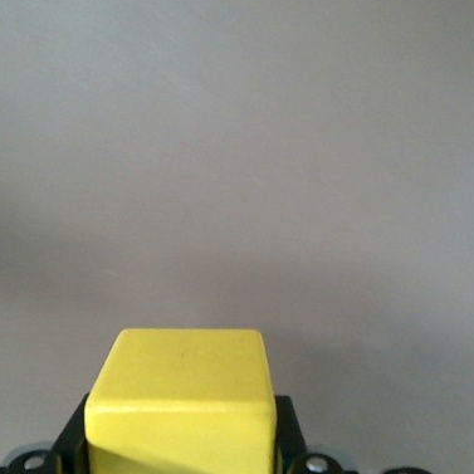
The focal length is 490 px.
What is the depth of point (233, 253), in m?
0.318
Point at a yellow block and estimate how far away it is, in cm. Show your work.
Location: (179, 406)
Edge pixels: (87, 436), (274, 436)
Span in pixels = 274 - 87 = 187 px
Actual span ≈ 4.9 cm
Depth = focal length · actual span / span in pixels = 490 · 4.9 / 187 = 12.8 cm
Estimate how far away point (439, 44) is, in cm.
28.9
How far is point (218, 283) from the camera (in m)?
0.322
